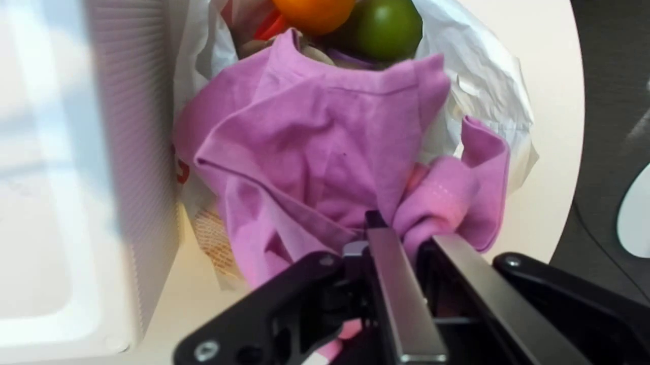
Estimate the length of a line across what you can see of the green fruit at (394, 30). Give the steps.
True size ≈ 6.6 cm
Edges: (347, 30), (421, 30)
Size in the image = 421 - 347 = 74 px
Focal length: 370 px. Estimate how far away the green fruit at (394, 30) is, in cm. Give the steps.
Depth = focal length · true size / size in the image = 370 · 6.6 / 74 = 33.0 cm
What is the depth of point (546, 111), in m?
0.46
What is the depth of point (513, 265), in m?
0.12
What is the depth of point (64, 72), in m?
0.21
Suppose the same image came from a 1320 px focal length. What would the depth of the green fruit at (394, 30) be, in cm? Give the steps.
Depth = focal length · true size / size in the image = 1320 · 6.6 / 74 = 117.7 cm
